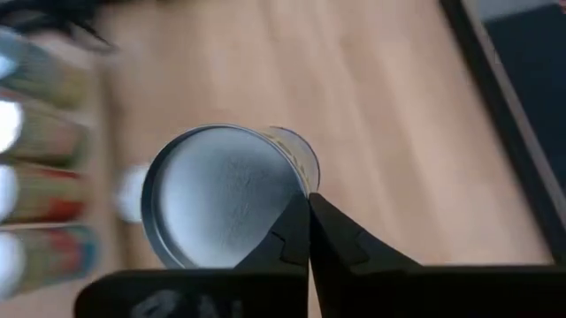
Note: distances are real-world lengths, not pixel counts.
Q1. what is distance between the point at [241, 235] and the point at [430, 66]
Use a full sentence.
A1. The 3D distance between the point at [241, 235] and the point at [430, 66] comes to 37.4 centimeters.

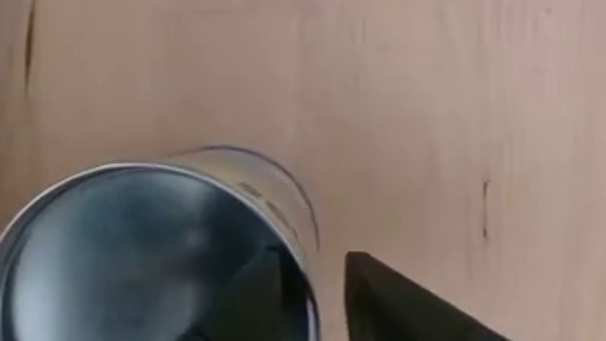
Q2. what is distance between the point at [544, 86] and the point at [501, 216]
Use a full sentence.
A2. The 3D distance between the point at [544, 86] and the point at [501, 216] comes to 4.6 centimeters.

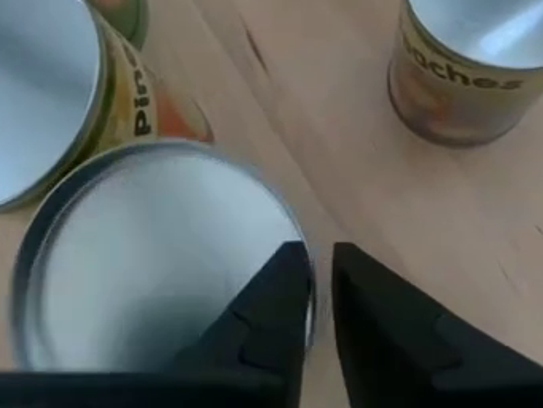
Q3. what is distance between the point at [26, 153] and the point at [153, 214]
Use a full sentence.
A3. The 3D distance between the point at [26, 153] and the point at [153, 214] comes to 3.7 centimeters.

